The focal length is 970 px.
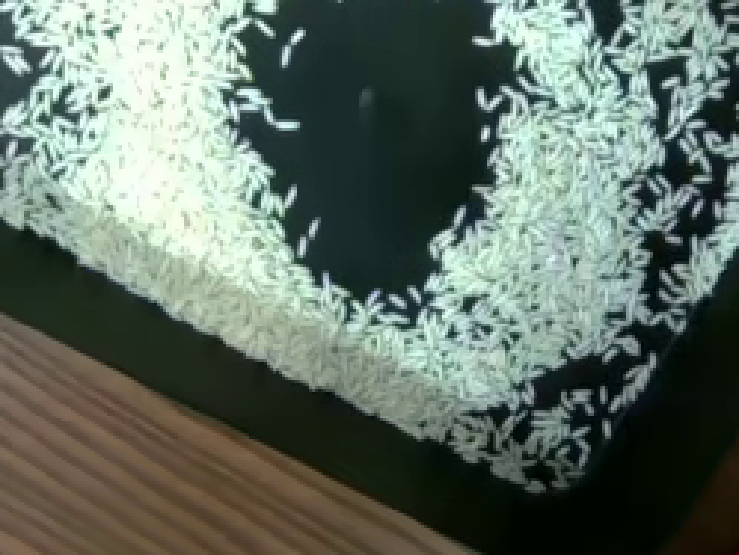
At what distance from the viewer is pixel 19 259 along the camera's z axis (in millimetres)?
275

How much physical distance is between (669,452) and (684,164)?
0.292 ft

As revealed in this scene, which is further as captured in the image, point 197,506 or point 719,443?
point 197,506

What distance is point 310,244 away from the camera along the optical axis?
28.8 cm

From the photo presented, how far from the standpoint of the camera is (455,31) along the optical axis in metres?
0.27

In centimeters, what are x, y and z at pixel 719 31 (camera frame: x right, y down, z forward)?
(10.5, -7.4, 28.2)

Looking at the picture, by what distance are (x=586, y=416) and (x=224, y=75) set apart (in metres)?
0.16

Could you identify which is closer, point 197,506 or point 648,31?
point 648,31

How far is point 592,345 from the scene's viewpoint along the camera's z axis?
30.7 centimetres

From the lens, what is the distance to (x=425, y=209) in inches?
11.34

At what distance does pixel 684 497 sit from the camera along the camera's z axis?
286mm

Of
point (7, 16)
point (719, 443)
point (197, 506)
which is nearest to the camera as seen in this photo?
point (7, 16)

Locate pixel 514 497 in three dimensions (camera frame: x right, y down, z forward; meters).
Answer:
(0.048, 0.071, 0.317)

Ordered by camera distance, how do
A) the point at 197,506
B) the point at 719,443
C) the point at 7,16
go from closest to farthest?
the point at 7,16, the point at 719,443, the point at 197,506

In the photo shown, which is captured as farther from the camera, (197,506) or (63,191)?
(197,506)

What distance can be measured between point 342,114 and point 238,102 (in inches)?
1.18

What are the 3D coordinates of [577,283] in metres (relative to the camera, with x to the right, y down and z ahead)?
(0.065, 0.002, 0.300)

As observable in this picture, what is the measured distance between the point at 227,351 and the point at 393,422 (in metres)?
0.06

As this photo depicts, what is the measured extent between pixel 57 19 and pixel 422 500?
17.6cm

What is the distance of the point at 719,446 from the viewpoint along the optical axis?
0.28m

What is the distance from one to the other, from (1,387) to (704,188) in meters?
0.22

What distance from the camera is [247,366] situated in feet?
0.97

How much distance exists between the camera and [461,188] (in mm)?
287
